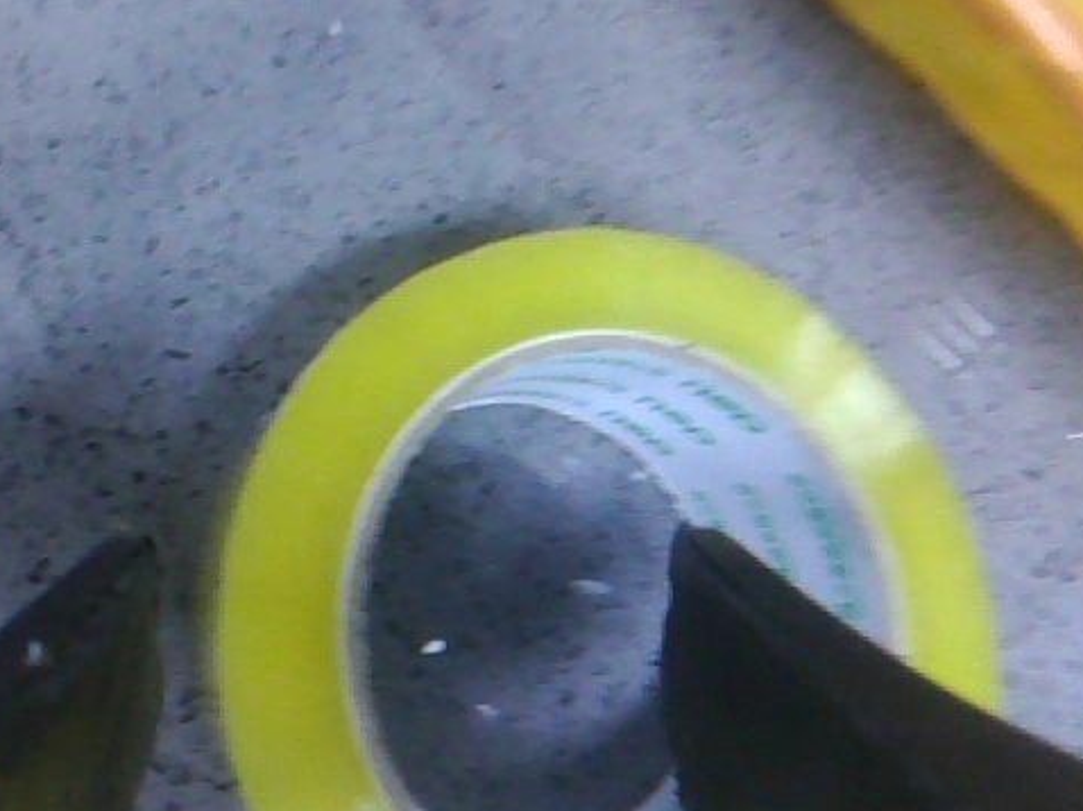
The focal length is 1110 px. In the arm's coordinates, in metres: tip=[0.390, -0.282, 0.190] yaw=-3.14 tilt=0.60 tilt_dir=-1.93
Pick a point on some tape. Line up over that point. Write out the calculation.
Tape: at (664, 347)
Going straight down, the gripper lands at: (355, 650)
Error right in the picture ≈ 0.043 m
Error up in the picture ≈ 0.042 m
Picture right, in the arm's axes = (cos(yaw), sin(yaw)) = (cos(-3.14), sin(-3.14)) = (-1.000, -0.002)
Picture up, in the arm's axes = (-sin(yaw), cos(yaw)) = (0.002, -1.000)
Move = error right × picture right + error up × picture up = 0.043 × (-1.000, -0.002) + 0.042 × (0.002, -1.000) = (-0.043, -0.042) m
Target = tip + move = (0.390, -0.282) + (-0.043, -0.042) = (0.347, -0.324) m
Distance to move = √((-0.043)² + (-0.042)²) = 0.060 m
Already lined up (within 0.02 m)? 0.060 ≥ 0.02, so no
